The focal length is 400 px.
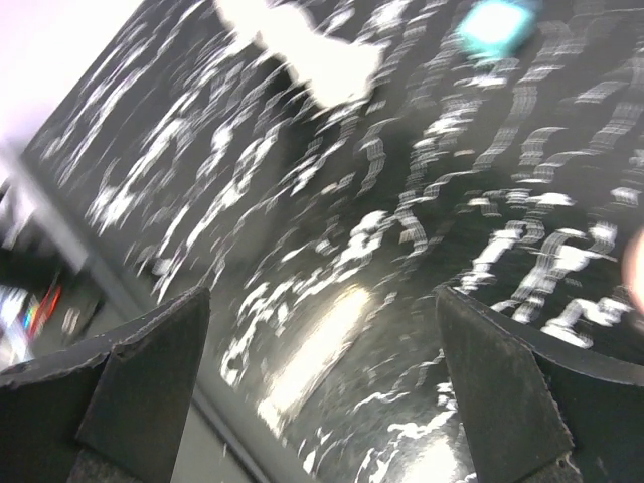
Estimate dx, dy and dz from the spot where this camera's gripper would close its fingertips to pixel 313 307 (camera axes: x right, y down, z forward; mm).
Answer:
(-9, 36, 204)

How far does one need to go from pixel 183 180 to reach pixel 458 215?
0.308 meters

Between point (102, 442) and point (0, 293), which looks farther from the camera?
point (0, 293)

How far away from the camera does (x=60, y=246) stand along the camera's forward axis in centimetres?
49.6

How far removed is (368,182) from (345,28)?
0.198 meters

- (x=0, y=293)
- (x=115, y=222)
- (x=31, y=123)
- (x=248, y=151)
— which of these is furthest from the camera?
(x=31, y=123)

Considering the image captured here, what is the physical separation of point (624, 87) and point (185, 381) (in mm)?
385

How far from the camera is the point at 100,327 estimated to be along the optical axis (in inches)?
17.06

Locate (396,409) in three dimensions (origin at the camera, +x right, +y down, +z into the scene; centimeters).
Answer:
(5.5, 12.6, 30.3)

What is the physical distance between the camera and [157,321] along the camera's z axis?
10.7 centimetres

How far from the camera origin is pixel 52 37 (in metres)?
0.596

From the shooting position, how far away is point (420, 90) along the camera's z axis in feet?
1.252

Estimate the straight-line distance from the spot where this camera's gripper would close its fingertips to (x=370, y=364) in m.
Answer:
0.191

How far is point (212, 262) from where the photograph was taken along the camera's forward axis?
408 mm

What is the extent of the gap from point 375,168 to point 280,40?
0.628 feet

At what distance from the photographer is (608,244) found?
0.938 ft

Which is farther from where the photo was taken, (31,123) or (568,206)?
(31,123)

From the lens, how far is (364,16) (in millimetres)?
435

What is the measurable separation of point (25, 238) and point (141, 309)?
0.235 m

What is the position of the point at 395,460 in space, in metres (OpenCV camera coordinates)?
(0.052, 0.161, 0.293)

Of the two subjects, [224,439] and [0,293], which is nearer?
[224,439]

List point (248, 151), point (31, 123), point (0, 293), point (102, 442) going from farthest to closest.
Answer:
point (31, 123) > point (0, 293) > point (248, 151) > point (102, 442)

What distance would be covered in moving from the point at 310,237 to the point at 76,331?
0.293 meters

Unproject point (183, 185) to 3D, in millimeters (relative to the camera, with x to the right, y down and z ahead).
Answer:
(-165, -70, 455)

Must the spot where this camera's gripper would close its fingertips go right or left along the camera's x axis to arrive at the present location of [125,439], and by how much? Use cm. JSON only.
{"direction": "left", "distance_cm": 4.3}

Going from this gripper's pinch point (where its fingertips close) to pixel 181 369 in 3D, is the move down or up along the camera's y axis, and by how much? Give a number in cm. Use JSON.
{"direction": "down", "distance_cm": 1.9}

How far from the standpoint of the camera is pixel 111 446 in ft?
0.270
